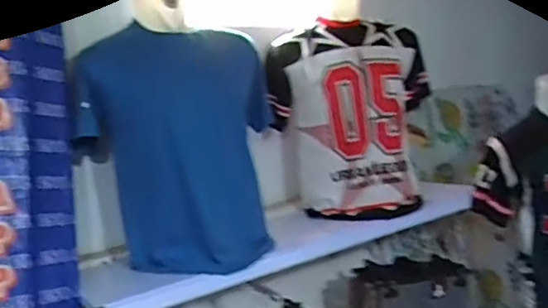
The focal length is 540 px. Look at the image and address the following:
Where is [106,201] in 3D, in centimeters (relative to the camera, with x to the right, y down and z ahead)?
(-41.1, 11.7, 132.2)

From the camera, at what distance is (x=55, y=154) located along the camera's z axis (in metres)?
1.090

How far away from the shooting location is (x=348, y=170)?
144.4cm

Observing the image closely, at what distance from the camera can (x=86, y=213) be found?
1.332m

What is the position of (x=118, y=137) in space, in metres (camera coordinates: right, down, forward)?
(-0.351, -0.038, 1.217)

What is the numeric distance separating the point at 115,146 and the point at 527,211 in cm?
112.7

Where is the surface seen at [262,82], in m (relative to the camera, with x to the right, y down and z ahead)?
(-0.028, -0.179, 1.348)

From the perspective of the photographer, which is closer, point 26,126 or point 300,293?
point 26,126

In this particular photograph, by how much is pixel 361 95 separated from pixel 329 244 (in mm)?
453

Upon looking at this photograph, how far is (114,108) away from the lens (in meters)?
1.212

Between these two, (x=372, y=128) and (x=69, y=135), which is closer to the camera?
(x=69, y=135)

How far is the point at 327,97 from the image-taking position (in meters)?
1.437

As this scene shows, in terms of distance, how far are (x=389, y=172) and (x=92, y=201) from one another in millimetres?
766

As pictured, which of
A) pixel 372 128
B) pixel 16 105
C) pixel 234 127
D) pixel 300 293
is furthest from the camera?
pixel 300 293

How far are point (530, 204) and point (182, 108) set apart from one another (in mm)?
1002

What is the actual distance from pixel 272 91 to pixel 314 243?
1.521 feet

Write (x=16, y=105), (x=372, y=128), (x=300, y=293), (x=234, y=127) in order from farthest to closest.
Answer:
(x=300, y=293) > (x=372, y=128) > (x=234, y=127) > (x=16, y=105)

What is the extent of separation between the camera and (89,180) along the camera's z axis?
132.2 centimetres

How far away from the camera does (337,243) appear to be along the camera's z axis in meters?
1.565

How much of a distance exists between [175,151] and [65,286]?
0.350 m

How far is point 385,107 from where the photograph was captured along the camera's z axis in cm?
143.9

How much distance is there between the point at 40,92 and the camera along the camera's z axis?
42.65 inches

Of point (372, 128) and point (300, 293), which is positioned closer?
point (372, 128)
